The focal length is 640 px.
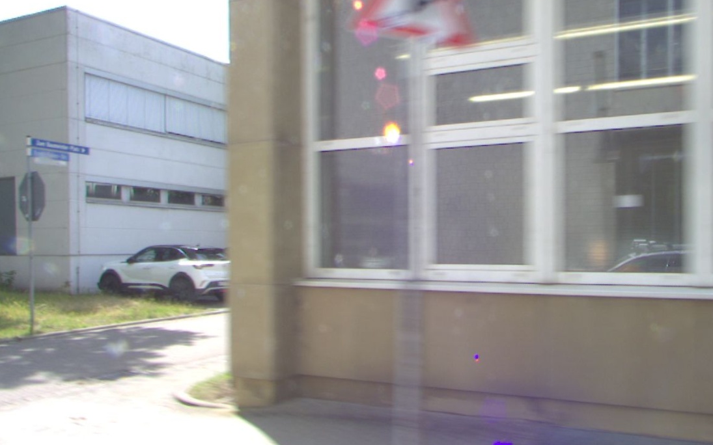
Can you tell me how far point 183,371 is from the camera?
26.8 feet

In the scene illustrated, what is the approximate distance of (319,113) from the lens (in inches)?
245

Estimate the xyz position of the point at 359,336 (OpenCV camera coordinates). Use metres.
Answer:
(0.03, 0.98, 5.70)

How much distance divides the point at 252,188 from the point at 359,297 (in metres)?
1.35

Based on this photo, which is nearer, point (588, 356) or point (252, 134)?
point (588, 356)

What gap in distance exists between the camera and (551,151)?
4.96 m

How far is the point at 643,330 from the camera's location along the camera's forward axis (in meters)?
4.42

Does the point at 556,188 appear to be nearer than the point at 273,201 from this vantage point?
Yes

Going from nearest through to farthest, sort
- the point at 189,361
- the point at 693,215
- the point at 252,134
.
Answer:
1. the point at 693,215
2. the point at 252,134
3. the point at 189,361

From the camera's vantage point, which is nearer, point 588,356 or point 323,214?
point 588,356

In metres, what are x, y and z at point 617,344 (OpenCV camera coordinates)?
(1.93, 0.87, 4.51)

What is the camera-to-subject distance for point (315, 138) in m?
6.23

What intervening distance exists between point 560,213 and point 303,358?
2.69 meters

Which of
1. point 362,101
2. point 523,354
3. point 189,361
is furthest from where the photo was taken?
point 189,361

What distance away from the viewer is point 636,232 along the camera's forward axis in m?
9.19

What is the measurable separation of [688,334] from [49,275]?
19.1 meters

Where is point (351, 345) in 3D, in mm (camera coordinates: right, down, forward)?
(-38, 1063, 5757)

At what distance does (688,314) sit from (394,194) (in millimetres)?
3955

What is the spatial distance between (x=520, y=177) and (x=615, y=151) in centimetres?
152

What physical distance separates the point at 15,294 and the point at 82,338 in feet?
21.2

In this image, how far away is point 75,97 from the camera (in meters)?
19.4

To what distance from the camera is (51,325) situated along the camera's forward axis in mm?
12695

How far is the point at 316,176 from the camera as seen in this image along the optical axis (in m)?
6.22
